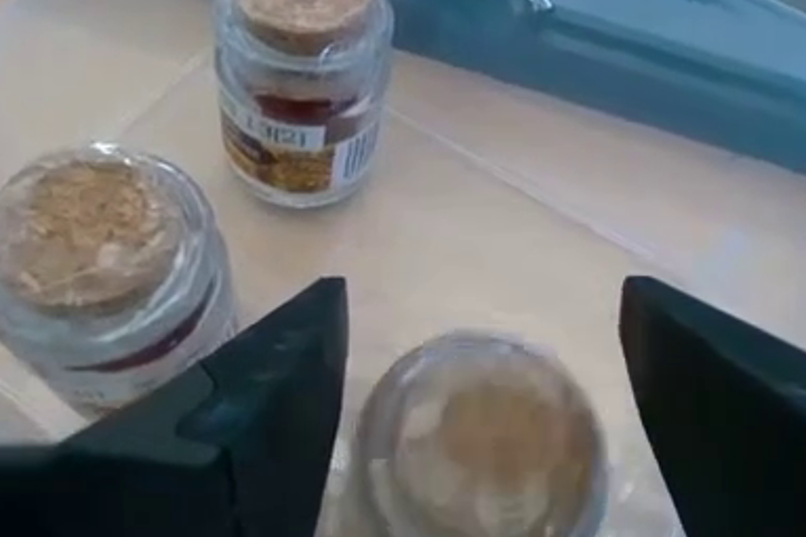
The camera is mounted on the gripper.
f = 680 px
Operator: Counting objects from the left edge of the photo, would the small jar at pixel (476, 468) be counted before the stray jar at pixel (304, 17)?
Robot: No.
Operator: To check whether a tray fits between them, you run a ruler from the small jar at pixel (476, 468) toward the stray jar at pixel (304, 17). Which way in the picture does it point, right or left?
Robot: Left.
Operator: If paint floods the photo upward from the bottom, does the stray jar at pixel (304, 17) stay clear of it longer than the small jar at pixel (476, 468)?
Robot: Yes.
